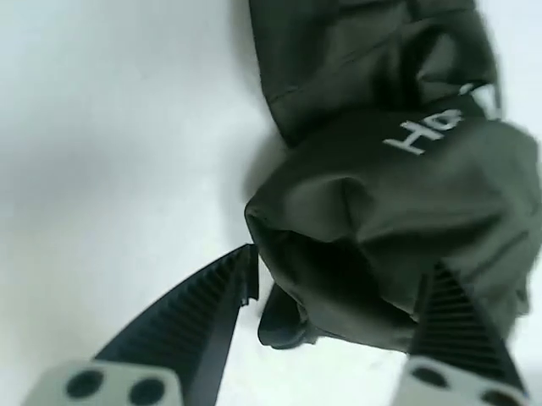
Operator: Depth reading at point (280, 308) in inches? Digits only.
Robot: 8.7
Operator: Hey, which is nearer the camera, point (494, 344) or point (301, 58)?
Robot: point (494, 344)
Operator: What distance is point (119, 153) from the camera at in inches? Digits only.
Robot: 8.0
Operator: How far away from the viewer does point (170, 177) sit in inches? Digits only.
Robot: 8.2
Operator: Tell me if point (235, 63) is beyond 3 inches from the camera.
Robot: Yes.
Operator: Depth estimate for point (233, 386), please. Use inches. Digits only.
Robot: 9.0
